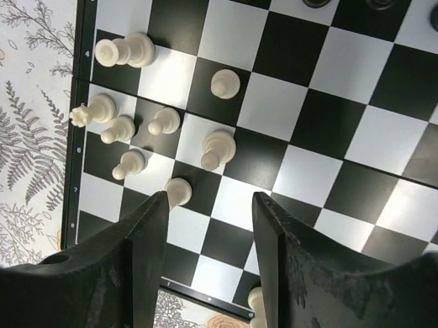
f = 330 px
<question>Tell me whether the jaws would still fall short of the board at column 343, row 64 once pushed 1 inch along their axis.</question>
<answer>Yes.</answer>
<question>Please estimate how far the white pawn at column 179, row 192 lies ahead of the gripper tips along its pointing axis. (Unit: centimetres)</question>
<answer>3 centimetres.</answer>
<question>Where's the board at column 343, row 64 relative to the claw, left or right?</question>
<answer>Right.</answer>
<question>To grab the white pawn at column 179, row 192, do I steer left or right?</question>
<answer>Left.</answer>
